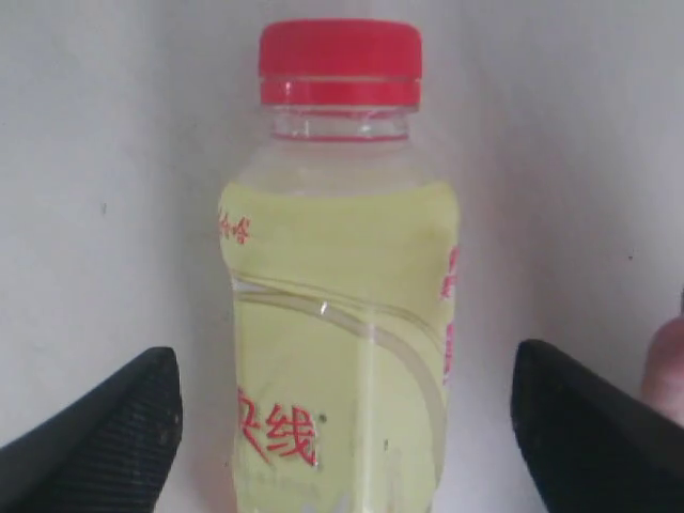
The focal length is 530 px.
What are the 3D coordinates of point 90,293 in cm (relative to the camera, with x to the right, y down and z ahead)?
(-8.3, 1.9, 17.7)

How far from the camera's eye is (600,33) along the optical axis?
0.178m

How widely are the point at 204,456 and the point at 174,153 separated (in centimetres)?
11.2

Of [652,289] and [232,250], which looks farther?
[652,289]

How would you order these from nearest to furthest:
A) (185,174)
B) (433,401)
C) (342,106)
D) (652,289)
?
(342,106) → (433,401) → (185,174) → (652,289)

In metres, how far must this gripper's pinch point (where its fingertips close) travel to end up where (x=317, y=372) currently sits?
0.009

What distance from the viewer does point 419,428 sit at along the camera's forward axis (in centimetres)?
14.2

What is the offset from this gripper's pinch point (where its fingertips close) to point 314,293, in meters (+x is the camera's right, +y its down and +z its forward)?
(-0.007, -0.020, 0.001)

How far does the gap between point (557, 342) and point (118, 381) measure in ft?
0.538

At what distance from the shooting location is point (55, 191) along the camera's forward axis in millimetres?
167

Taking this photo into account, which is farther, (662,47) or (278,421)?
(662,47)

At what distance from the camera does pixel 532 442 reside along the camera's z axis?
0.110m

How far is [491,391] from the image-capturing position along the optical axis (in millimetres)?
205

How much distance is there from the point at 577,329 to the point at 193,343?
14.4 cm

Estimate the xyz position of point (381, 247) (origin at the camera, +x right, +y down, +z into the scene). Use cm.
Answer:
(0.9, 0.3, 12.1)

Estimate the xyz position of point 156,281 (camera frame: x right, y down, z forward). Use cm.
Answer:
(-6.2, 1.5, 17.9)

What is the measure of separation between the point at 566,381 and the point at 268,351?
0.218 ft

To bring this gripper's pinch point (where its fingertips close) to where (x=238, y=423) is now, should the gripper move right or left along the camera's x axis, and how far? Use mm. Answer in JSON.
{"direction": "left", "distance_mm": 28}

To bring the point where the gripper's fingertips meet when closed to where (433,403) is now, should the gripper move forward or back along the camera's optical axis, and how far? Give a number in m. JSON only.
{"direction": "forward", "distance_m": 0.026}

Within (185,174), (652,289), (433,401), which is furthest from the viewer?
(652,289)

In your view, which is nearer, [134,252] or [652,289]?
[134,252]

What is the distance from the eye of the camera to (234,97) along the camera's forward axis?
167 millimetres

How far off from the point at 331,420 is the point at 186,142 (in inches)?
3.82

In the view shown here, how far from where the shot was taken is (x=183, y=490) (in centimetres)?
19.9

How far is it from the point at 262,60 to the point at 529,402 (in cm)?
9.8

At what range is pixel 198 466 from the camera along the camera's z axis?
0.197 m

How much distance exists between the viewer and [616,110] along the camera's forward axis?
18.5 cm
